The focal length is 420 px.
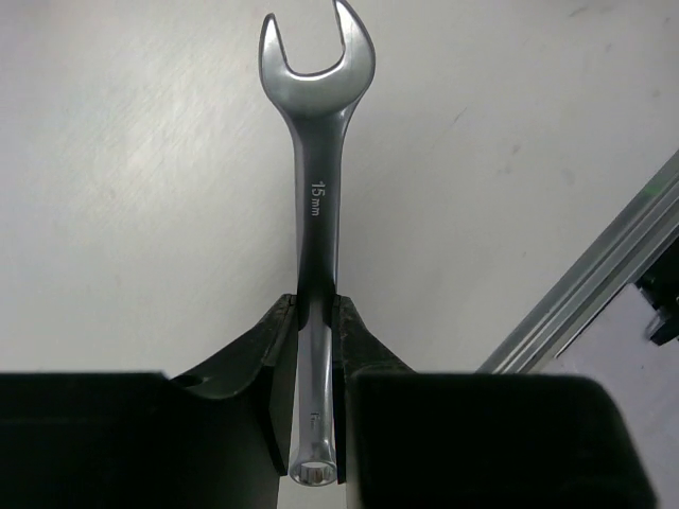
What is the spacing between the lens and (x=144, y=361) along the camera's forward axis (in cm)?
28.5

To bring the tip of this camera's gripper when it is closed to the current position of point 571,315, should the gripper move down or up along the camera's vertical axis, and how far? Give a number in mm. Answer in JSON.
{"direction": "down", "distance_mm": 30}

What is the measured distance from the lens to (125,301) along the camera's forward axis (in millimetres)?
275

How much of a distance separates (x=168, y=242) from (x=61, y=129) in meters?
0.090

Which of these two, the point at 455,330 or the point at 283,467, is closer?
the point at 283,467

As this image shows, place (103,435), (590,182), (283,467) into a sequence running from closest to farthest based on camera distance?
(103,435), (283,467), (590,182)

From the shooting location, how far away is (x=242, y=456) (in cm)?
6.2

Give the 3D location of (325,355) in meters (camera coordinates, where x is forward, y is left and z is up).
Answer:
(0.154, 0.002, -0.036)

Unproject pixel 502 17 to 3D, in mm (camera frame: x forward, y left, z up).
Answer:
(280, -116, 164)

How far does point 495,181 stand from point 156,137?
0.772 ft

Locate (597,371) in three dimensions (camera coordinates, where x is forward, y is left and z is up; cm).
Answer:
(35.5, -23.0, -9.8)

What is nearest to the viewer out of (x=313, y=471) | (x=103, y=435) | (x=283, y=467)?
(x=103, y=435)

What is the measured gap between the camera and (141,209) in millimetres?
264

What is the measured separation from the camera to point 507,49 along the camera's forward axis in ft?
0.936

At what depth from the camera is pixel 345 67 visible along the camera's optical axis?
4.35 inches

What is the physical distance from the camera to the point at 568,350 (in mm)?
345

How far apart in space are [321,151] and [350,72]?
0.073ft

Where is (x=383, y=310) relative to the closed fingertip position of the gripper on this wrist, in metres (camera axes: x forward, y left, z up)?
(0.161, -0.044, -0.022)

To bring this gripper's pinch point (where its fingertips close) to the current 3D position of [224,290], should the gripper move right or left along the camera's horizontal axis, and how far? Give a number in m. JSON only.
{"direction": "left", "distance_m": 0.068}

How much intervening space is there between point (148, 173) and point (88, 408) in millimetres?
255

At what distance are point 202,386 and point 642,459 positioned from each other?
1.563 ft

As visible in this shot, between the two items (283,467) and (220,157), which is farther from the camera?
(220,157)

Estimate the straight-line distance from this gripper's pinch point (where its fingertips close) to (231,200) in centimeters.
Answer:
14.8

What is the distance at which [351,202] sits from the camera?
0.288 m

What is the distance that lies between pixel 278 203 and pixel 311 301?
5.87 inches

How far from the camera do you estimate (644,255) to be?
337mm

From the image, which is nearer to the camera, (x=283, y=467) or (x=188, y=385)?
(x=188, y=385)
